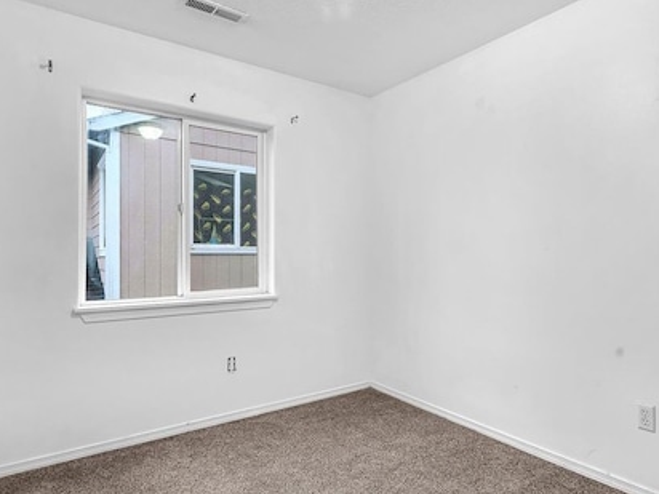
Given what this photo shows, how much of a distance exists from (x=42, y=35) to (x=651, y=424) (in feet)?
12.5

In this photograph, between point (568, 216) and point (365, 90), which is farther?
point (365, 90)

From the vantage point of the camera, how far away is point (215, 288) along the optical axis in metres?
3.44

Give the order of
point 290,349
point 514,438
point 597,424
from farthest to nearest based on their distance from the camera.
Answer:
point 290,349, point 514,438, point 597,424

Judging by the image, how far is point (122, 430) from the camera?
2884 mm

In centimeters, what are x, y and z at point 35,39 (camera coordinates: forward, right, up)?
(268, -161, 115)

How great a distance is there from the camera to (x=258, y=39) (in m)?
3.02

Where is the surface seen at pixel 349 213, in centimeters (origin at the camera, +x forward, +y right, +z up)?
(391, 18, 28)

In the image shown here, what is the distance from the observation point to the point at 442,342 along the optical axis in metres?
3.30

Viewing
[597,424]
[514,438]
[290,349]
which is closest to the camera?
[597,424]

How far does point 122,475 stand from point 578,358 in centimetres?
256

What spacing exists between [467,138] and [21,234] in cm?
277

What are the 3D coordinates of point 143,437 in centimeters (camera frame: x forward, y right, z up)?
(294, -117, -121)

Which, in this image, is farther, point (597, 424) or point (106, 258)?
point (106, 258)

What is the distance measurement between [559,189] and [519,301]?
2.33 feet

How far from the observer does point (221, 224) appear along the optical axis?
11.5ft

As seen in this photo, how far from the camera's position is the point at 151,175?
10.6 feet

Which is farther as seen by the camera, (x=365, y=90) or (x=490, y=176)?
(x=365, y=90)

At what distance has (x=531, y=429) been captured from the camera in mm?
2633

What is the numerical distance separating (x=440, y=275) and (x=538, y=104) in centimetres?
132

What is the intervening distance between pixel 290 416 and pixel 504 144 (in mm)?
2402

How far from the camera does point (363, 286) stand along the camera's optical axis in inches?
156

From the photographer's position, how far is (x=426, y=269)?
345 centimetres
